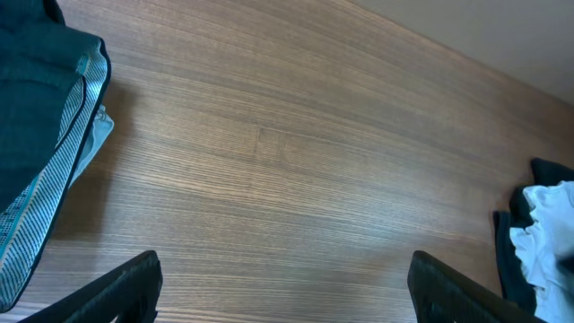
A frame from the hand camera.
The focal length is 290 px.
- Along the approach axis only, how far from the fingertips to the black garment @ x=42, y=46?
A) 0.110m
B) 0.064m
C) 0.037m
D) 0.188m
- D)
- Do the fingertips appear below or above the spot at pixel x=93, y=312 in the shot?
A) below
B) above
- B)
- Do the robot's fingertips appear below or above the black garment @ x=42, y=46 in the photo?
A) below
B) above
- A)
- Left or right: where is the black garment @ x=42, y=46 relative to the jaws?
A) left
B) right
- A)
